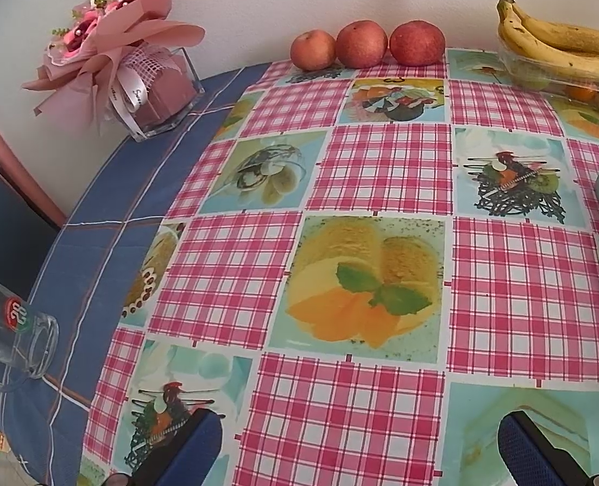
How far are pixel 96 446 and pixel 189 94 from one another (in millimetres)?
523

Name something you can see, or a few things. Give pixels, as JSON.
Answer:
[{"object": "glass box", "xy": [134, 68]}, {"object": "tipped glass mug", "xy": [12, 336]}]

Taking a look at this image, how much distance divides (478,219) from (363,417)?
0.555 ft

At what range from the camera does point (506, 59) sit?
1.016ft

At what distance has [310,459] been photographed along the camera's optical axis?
16.5 cm

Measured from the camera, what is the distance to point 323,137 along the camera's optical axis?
0.34 metres

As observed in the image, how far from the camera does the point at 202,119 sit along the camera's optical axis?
0.48m

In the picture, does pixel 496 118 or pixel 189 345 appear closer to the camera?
pixel 189 345

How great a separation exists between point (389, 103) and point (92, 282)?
395 mm

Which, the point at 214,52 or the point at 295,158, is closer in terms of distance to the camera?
the point at 295,158

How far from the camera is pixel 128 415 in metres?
0.22

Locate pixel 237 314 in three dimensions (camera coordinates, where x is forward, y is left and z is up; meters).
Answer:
(0.245, 0.048, -0.052)

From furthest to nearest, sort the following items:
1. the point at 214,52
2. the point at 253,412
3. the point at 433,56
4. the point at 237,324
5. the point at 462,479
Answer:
the point at 214,52, the point at 433,56, the point at 237,324, the point at 253,412, the point at 462,479

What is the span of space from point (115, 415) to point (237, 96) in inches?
18.09

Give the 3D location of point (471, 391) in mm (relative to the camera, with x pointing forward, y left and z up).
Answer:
(160, -99, -84)

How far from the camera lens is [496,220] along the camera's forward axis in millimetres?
224

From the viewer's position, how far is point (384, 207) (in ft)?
0.86

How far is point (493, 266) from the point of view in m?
0.20
